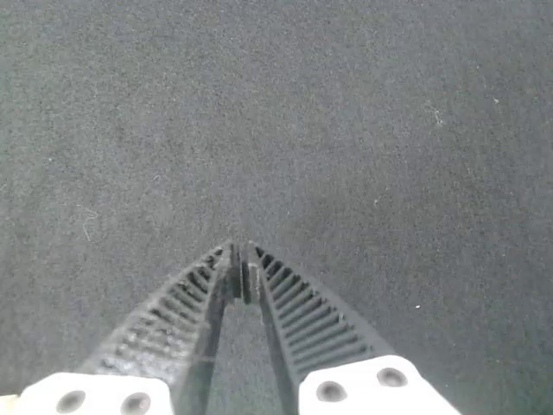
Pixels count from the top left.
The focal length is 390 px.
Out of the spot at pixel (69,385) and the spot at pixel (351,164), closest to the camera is the spot at pixel (69,385).
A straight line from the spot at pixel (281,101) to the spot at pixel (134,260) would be 10 centimeters long.
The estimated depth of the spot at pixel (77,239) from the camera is 18 centimeters.
